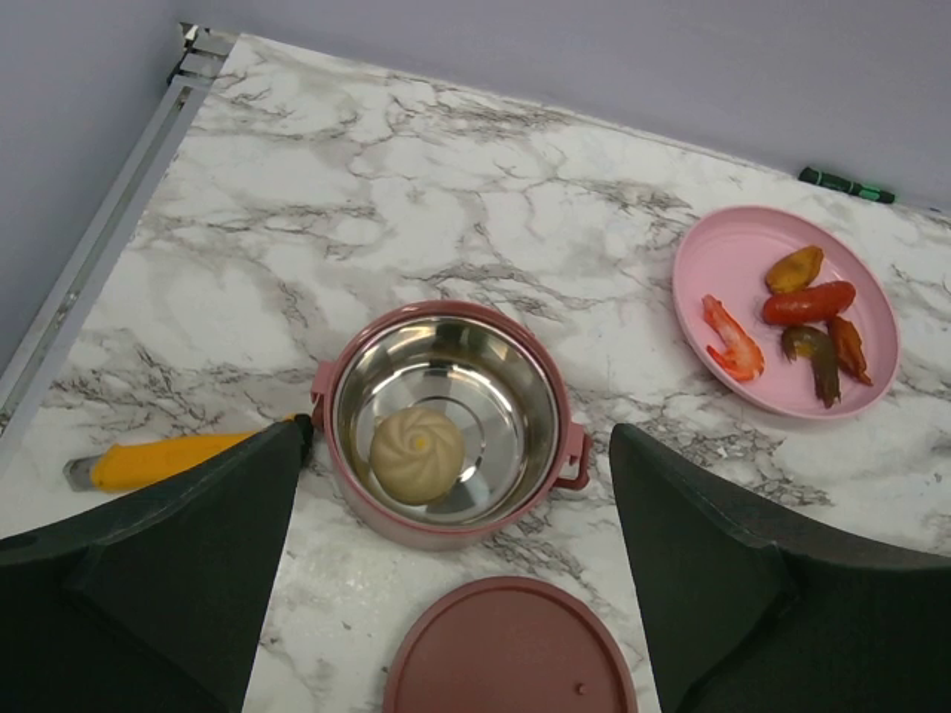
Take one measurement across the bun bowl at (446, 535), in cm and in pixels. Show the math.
True size ≈ 14.5 cm
Edge pixels: (336, 474), (554, 365)
Apparent size = sqrt((554 - 336)^2 + (474 - 365)^2) = 244 px
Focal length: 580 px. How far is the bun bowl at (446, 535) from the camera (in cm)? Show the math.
Distance = focal length * true size / apparent size = 580 * 14.5 / 244 = 34.5 cm
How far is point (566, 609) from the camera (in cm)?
35.9
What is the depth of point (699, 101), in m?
0.536
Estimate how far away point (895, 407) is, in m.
0.479
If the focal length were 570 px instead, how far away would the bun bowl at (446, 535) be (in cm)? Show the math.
Distance = focal length * true size / apparent size = 570 * 14.5 / 244 = 33.9 cm
